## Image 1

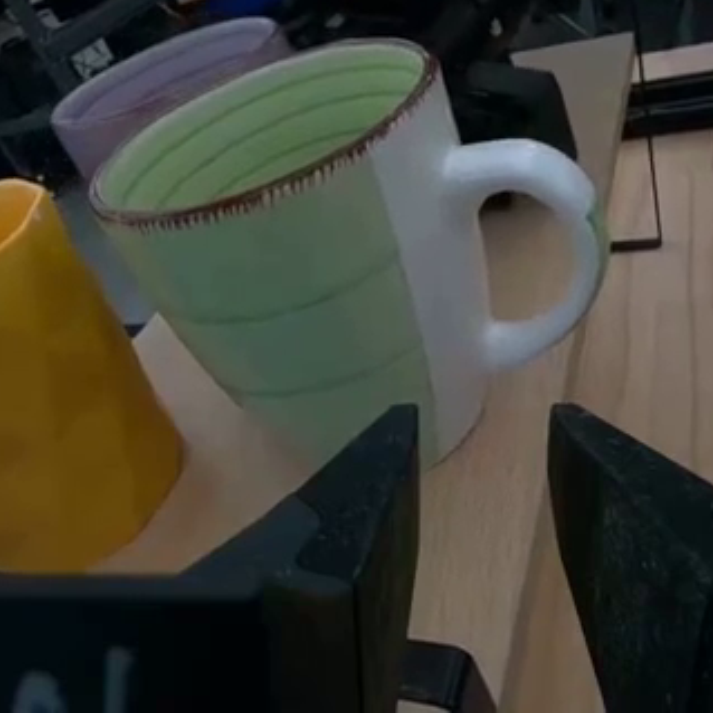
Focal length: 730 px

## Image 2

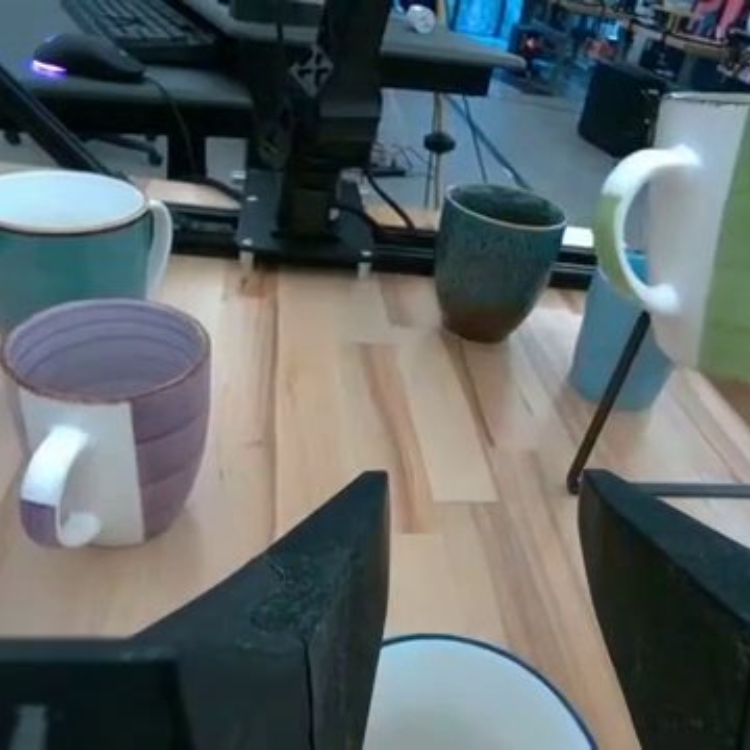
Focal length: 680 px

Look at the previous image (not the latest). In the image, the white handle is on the right.
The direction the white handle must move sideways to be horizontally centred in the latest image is right.
